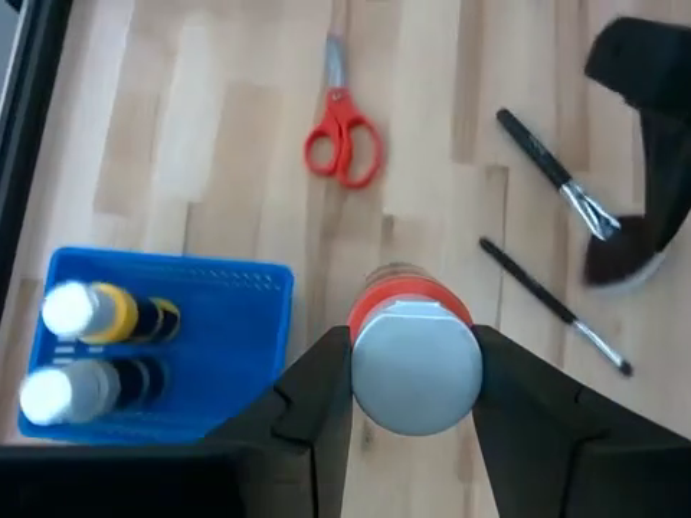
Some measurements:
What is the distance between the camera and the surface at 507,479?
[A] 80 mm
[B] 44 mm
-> A
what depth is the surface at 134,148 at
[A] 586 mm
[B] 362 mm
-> B
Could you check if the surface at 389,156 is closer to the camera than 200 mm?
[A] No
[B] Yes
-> A
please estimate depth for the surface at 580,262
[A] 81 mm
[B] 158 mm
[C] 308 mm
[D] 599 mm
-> C
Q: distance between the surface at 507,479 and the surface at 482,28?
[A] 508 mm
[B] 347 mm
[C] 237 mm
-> B
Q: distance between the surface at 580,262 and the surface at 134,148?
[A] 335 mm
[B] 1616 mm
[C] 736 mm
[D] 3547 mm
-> A
